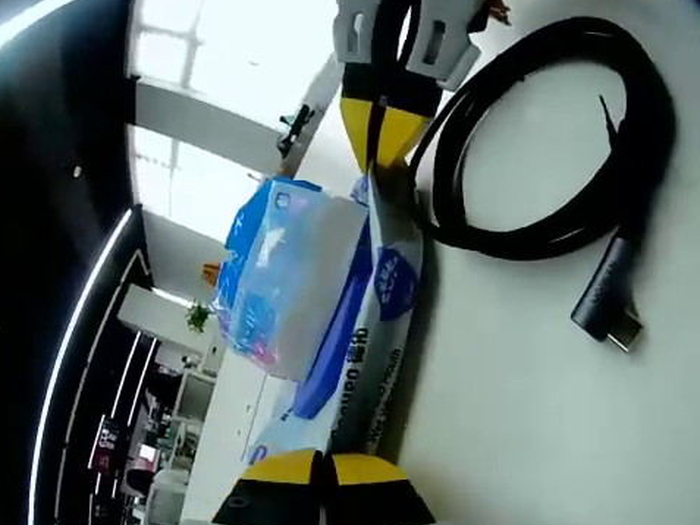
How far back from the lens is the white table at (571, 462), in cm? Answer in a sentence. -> Its depth is about 4.8 centimetres.
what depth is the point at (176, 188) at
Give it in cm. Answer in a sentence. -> It's 375.4 centimetres away.
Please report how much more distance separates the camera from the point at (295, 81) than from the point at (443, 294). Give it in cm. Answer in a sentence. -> The point at (295, 81) is 212.3 centimetres farther back.
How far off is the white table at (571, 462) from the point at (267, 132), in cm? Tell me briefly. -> Looks like 309.6 centimetres.
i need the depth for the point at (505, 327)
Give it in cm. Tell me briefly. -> Approximately 8.9 centimetres.
